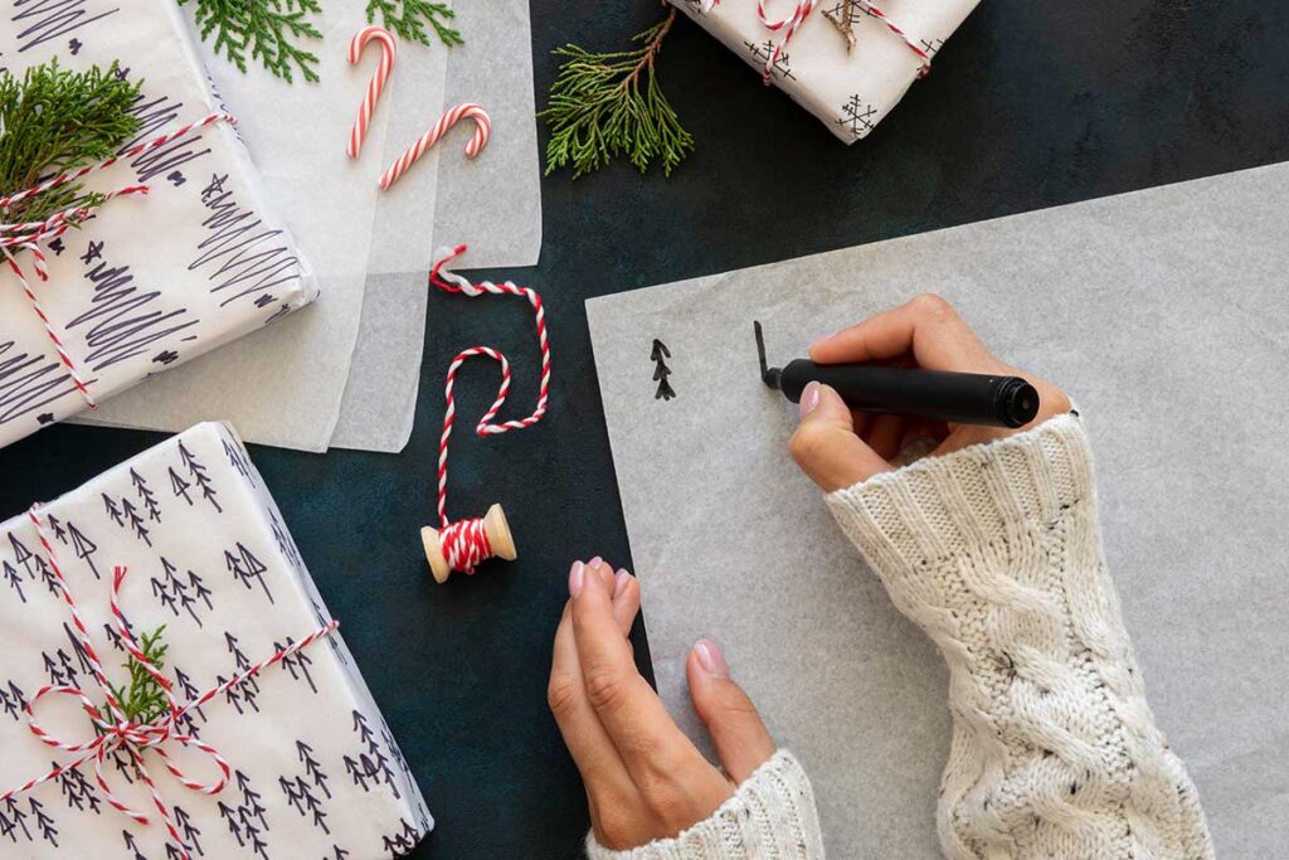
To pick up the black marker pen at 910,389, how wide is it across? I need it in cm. 2.0 centimetres.
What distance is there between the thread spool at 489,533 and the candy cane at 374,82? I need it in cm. 23.1 centimetres.
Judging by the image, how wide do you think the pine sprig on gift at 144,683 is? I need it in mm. 26 millimetres.
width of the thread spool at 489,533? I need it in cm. 2.5 centimetres.
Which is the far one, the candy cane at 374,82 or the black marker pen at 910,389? The candy cane.
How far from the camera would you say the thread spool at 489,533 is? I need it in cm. 75.1 centimetres.
